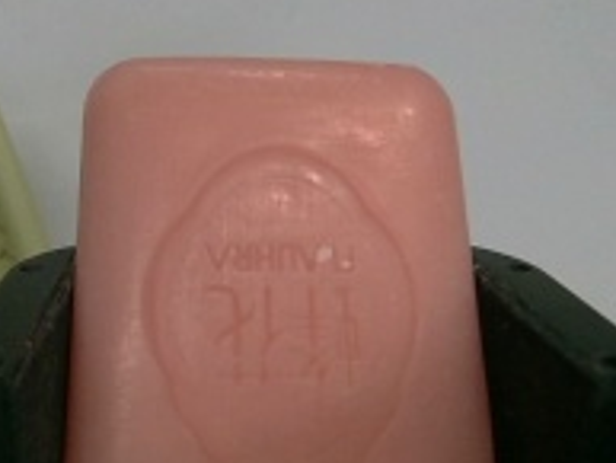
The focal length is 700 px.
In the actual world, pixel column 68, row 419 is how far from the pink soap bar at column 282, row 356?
2.6 cm
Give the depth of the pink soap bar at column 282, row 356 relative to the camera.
7.9 cm
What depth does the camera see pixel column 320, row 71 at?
9.2 cm
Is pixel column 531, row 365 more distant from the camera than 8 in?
no
